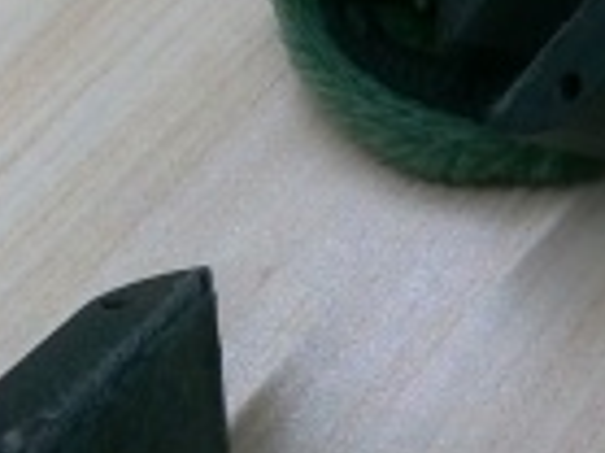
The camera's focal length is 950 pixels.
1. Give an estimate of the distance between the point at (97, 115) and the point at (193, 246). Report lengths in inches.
1.0
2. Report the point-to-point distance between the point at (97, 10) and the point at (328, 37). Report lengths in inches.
1.7
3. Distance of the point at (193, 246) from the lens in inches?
4.8
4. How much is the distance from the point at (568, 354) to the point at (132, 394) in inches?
2.0
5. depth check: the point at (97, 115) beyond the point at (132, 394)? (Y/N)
Y
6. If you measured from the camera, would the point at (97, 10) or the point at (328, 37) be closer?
point at (328, 37)
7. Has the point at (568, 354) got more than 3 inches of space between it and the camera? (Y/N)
Y
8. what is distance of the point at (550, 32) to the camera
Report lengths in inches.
4.2
